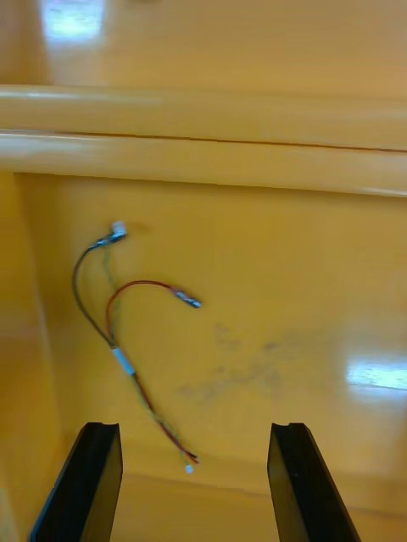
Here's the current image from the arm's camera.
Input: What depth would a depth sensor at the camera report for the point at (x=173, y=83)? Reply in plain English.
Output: Roughly 16.9 cm.
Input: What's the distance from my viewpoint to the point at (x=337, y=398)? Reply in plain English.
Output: It's 23.5 cm away.
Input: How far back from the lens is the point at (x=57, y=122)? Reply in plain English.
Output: It's roughly 12.2 cm from the lens.
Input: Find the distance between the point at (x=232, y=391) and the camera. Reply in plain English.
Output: Approximately 24.3 cm.
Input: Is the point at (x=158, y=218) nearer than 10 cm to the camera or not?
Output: No
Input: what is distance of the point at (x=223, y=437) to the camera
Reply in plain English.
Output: It's about 26.3 cm away.
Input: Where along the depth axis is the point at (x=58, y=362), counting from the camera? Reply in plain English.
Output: 25.3 cm, roughly.
